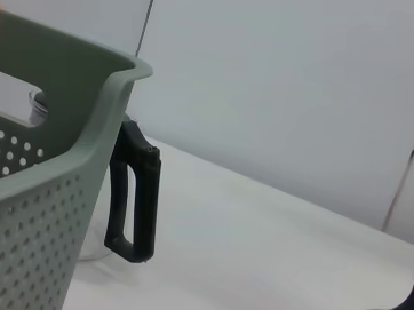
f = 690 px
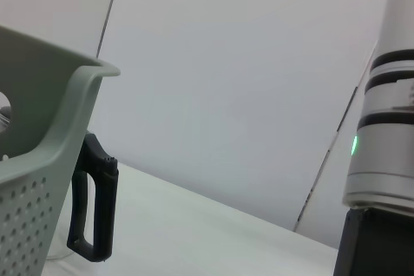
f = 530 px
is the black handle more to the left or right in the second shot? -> left
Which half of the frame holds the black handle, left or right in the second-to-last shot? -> left
